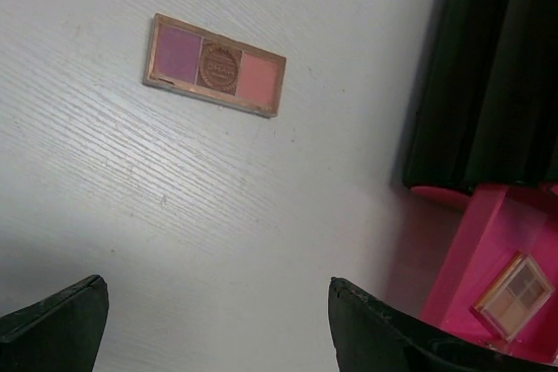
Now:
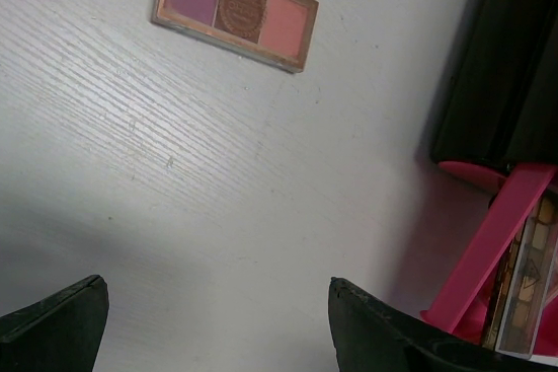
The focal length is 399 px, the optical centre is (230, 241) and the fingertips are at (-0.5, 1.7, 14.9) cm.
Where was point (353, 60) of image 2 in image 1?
[323, 103]
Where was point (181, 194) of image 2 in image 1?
[175, 227]
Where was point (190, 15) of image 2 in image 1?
[175, 76]
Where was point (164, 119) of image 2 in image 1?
[157, 163]
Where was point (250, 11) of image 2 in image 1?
[227, 69]
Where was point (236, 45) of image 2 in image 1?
[216, 97]
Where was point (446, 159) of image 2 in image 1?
[416, 184]
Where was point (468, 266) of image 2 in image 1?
[444, 278]
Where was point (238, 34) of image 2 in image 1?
[217, 89]
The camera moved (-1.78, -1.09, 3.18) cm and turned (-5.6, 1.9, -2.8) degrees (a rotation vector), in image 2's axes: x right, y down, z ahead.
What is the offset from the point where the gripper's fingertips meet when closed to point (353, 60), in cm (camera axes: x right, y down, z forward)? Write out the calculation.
Match in image 1: (323, 103)
Lens distortion: small
With the camera's turn undone = (323, 103) rotated by (5.6, -1.9, 2.8) degrees = (320, 64)
Shift in x = 320 − 353 = -33 px
Pixels from centre = 320 − 230 = 90 px
Depth = (focal length × move right − pixels from centre × move ahead) ÷ shift = (399 × (-1.78) − 90 × 3.18) ÷ (-33) = (-710.22 − 286.2) ÷ (-33) = -996.42 ÷ (-33) = 30.2 cm
Right of the camera = (x − centre x) × depth ÷ focal length = (353 − 230) × 30.2 ÷ 399 = 9.3 cm
Down from the camera = (y − centre y) × depth ÷ focal length = (60 − 241) × 30.2 ÷ 399 = -13.7 cm
From the fingertips = (right, down, depth) − fingertips = (9.3, -13.7, 30.2) − (-0.5, 1.7, 14.9) = (9.8, -15.4, 15.3) cm
Is that point where the fingertips would close? no
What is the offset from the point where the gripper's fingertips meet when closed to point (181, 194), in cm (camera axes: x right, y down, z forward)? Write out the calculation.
Match in image 1: (175, 227)
Lens distortion: small
With the camera's turn undone = (175, 227) rotated by (5.6, -1.9, 2.8) degrees = (163, 184)
Shift in x = 163 − 181 = -18 px
Pixels from centre = 163 − 230 = -67 px
Depth = (focal length × move right − pixels from centre × move ahead) ÷ shift = (399 × (-1.78) − (-67) × 3.18) ÷ (-18) = (-710.22 − (-213.06)) ÷ (-18) = -497.16 ÷ (-18) = 27.6 cm
Right of the camera = (x − centre x) × depth ÷ focal length = (181 − 230) × 27.6 ÷ 399 = -3.4 cm
Down from the camera = (y − centre y) × depth ÷ focal length = (194 − 241) × 27.6 ÷ 399 = -3.3 cm
From the fingertips = (right, down, depth) − fingertips = (-3.4, -3.3, 27.6) − (-0.5, 1.7, 14.9) = (-2.9, -5.0, 12.7) cm
Is that point where the fingertips would close? no
